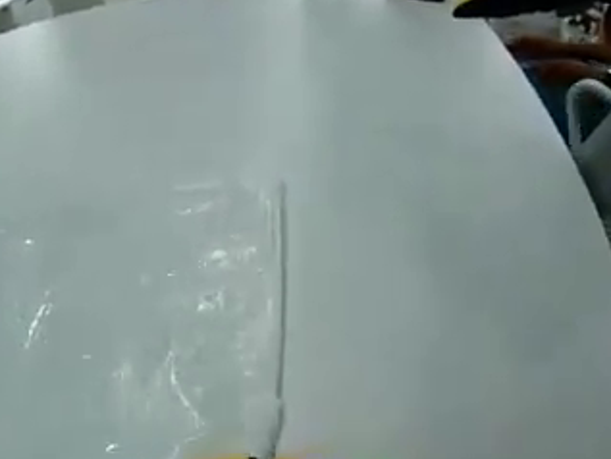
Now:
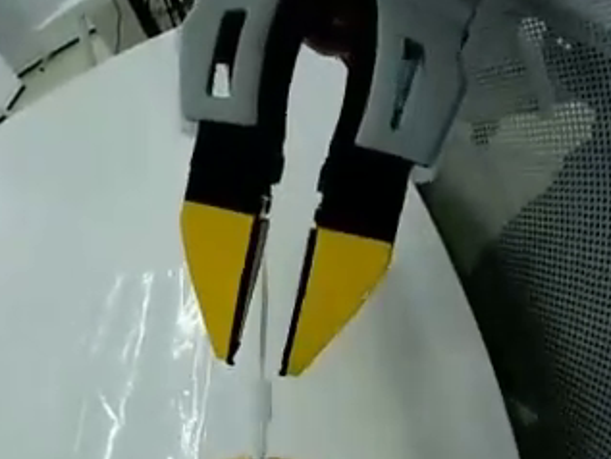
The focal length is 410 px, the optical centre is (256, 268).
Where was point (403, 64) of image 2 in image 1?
moved
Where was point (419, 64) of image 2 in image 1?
moved
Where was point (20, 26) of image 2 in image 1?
out of view
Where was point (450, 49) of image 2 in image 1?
moved
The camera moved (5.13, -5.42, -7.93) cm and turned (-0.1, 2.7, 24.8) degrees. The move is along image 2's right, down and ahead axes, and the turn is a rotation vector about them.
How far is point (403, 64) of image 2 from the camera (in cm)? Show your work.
In image 1: it moved, so can't triangulate
Depth ≈ 10.5 cm
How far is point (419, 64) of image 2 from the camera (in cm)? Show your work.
In image 1: it moved, so can't triangulate
Depth ≈ 10.4 cm
